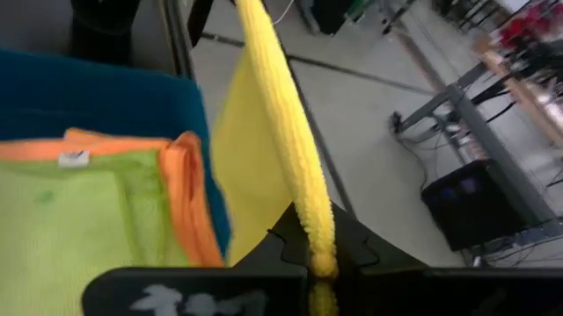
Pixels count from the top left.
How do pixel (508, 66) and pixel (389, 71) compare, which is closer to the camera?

Pixel (508, 66)

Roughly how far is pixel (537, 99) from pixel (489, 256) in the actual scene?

4.1 feet

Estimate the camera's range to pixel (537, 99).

5.8 feet

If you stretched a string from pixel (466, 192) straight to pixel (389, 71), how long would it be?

4.8 feet

